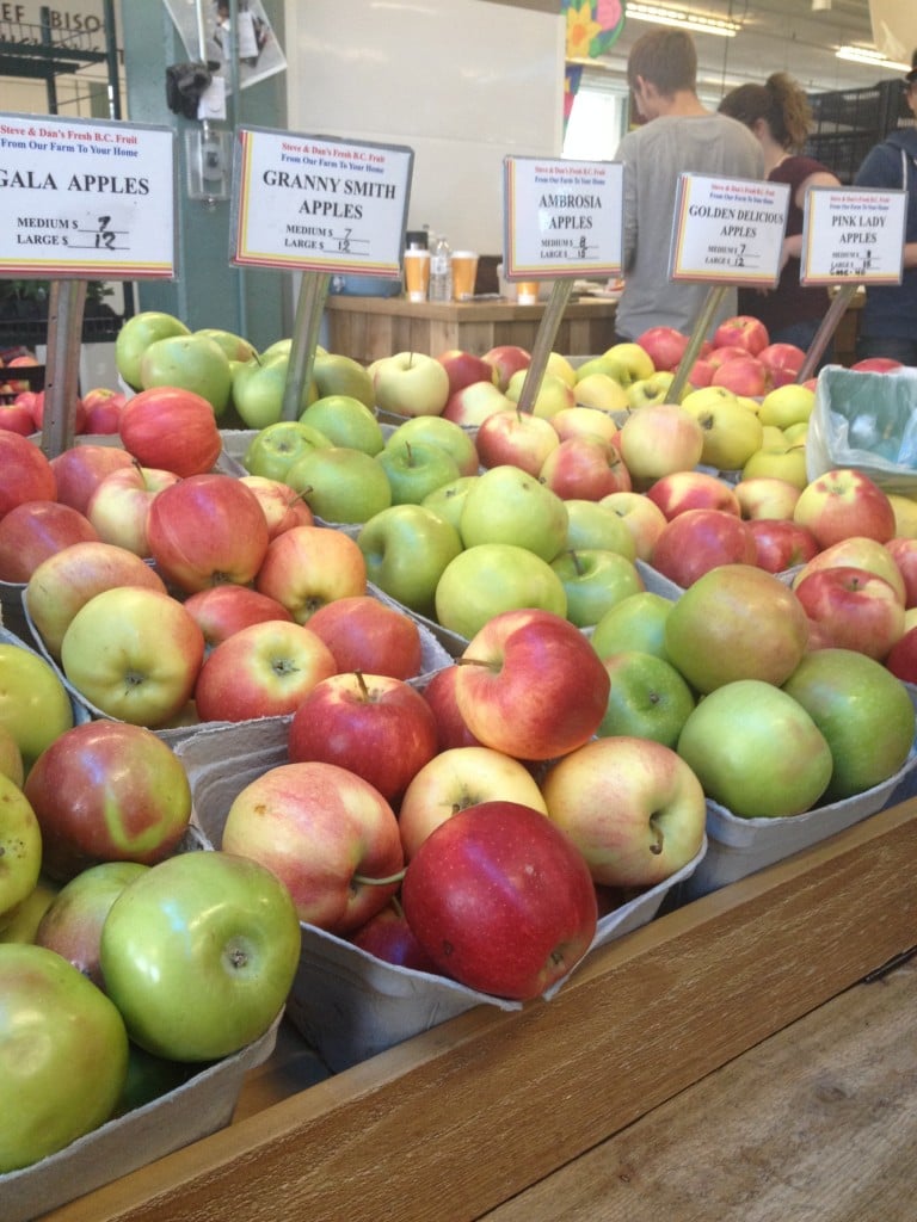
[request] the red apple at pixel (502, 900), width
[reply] Approximately 3.2 in.
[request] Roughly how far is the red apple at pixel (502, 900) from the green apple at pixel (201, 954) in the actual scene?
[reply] Approximately 4.9 in.
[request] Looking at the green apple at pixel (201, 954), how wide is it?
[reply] Approximately 3.3 in.
